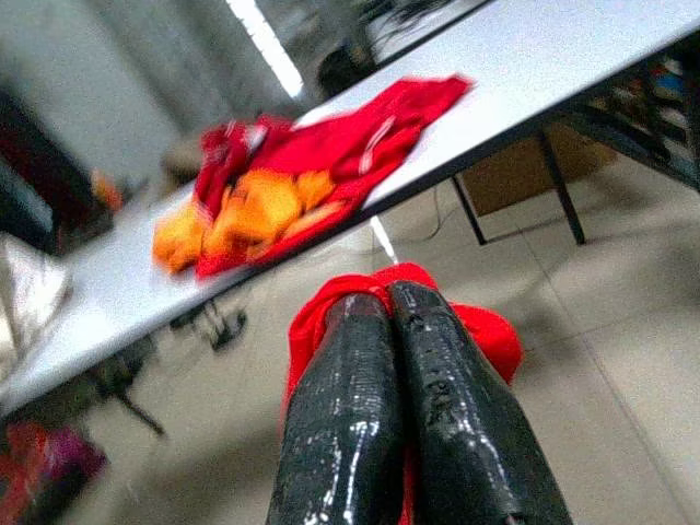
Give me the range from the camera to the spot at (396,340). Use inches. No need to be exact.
The camera is 3 inches from the spot at (396,340).

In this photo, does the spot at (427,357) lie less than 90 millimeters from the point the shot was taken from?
yes

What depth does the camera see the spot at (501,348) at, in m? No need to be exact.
The depth is 0.10 meters.

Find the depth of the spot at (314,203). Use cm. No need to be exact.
I'd estimate 54 centimeters.

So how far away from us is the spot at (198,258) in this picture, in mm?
594 millimeters from the camera.

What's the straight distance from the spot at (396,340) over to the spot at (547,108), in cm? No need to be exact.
Best guess: 46 centimeters.

